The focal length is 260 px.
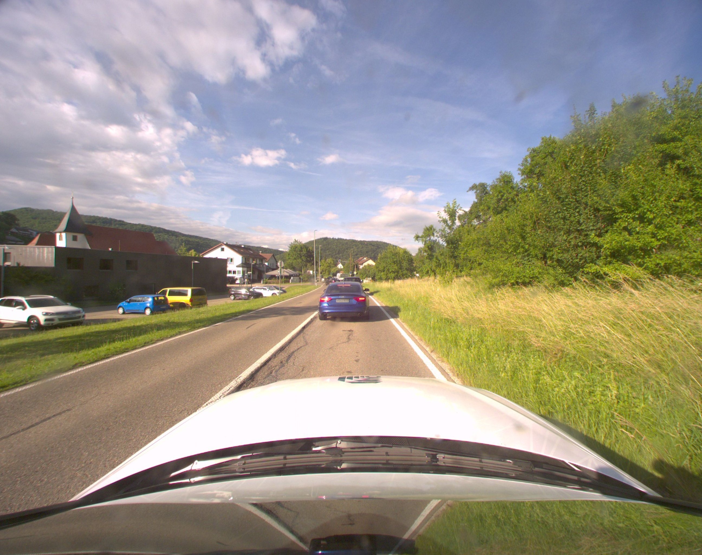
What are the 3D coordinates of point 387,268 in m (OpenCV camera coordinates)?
(5.06, -1.10, 41.32)

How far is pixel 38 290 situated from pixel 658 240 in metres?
35.9

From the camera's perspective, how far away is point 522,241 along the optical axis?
446 inches

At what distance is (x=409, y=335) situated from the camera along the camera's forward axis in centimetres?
701

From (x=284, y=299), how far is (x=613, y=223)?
17006 mm

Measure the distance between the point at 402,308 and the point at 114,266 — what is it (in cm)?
3296

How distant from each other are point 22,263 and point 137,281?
401 inches

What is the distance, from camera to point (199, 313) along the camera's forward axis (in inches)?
564

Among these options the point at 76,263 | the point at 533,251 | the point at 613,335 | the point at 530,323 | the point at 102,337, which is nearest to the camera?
the point at 613,335

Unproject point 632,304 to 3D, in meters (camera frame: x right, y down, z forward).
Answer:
(4.30, 0.44, 4.08)

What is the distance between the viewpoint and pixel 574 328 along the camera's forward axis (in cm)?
465

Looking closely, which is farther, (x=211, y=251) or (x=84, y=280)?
(x=211, y=251)

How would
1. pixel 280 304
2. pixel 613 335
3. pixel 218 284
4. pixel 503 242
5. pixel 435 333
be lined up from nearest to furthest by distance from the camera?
pixel 613 335 < pixel 435 333 < pixel 503 242 < pixel 280 304 < pixel 218 284

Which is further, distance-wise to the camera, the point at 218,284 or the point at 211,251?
the point at 211,251

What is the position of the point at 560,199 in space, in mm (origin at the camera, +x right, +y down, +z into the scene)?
(6564, -2425, 8417)

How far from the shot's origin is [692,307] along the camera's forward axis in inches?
146

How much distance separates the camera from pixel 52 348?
23.2 ft

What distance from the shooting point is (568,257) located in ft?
26.6

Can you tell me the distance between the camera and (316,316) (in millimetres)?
10604

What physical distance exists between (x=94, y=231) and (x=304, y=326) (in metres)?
90.7

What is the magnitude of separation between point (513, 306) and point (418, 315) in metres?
3.31

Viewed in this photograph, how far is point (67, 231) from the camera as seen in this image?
63.6m

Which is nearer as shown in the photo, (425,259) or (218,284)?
(425,259)
